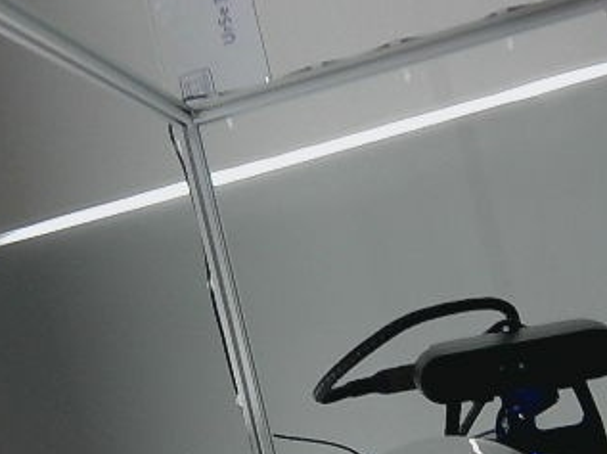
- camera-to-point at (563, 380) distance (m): 0.36
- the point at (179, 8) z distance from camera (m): 2.57
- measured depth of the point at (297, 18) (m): 2.46
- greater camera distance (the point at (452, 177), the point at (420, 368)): point at (452, 177)
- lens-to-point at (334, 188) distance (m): 2.35
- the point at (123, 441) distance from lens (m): 2.48
